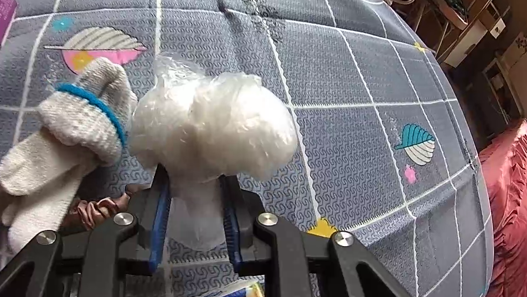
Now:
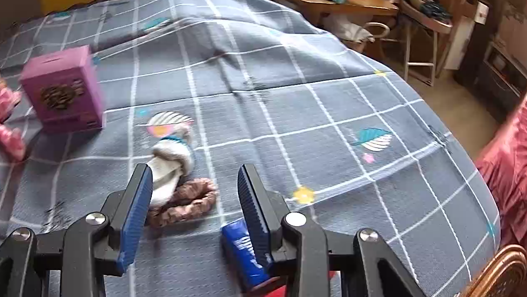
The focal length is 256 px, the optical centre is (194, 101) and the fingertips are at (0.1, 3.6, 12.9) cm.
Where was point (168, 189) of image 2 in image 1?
[55, 210]
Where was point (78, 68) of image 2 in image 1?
out of view
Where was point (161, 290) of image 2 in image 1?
out of view
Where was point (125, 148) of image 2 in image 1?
[19, 88]
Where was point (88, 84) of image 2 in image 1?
out of view
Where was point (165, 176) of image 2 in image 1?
[52, 181]
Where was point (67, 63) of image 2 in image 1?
out of view
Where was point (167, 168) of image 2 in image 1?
[56, 162]
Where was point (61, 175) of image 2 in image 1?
out of view
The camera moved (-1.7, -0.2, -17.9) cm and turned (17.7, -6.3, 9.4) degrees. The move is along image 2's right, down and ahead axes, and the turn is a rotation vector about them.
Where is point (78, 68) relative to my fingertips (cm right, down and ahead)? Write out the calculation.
Same point in image 1: out of view, so can't triangulate
Depth by eye ≈ 30.8 cm
Right of the camera ≈ -15.1 cm
Down from the camera ≈ -4.3 cm
Offset = (right, down, depth) − fingertips = (-15.1, -4.3, 30.8) − (0.1, 3.6, 12.9) = (-15.2, -7.9, 17.9) cm
Between the fingers? no
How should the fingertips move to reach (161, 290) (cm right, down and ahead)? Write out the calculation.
Same point in image 1: out of view, so can't triangulate
Depth by eye ≈ 19.8 cm
Right of the camera ≈ -3.2 cm
Down from the camera ≈ 18.4 cm
Offset = (right, down, depth) − fingertips = (-3.2, 18.4, 19.8) − (0.1, 3.6, 12.9) = (-3.3, 14.8, 6.9) cm
Between the fingers? no
